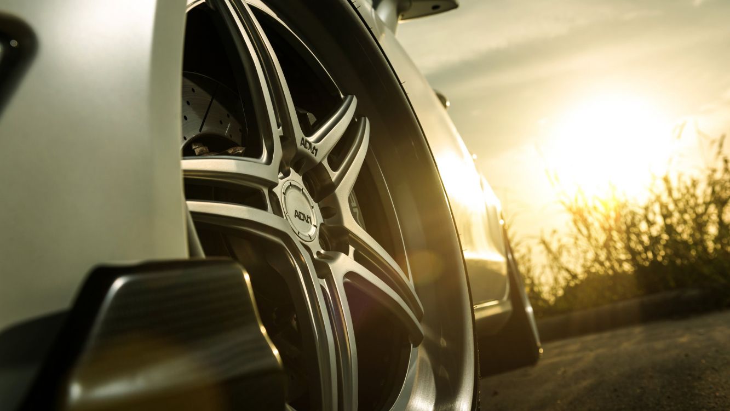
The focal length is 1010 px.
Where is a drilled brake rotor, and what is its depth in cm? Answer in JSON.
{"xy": [211, 118], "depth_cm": 128.4}
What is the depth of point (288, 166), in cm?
128.0
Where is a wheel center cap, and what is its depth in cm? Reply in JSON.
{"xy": [299, 210], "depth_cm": 127.0}
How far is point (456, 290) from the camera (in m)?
1.522
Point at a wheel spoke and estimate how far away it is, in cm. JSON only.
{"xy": [372, 290], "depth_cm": 137.5}
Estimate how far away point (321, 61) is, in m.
1.518
